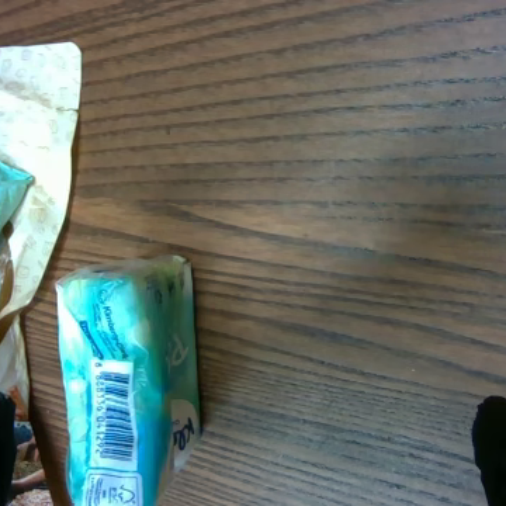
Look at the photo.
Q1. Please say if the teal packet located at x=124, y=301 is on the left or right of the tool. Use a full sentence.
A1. From the hand's current position, the teal packet located at x=124, y=301 is to the left.

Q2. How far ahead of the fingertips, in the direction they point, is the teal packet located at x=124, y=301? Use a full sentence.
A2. The gripper's remaining advance to be level with the teal packet located at x=124, y=301 is 40 millimetres.

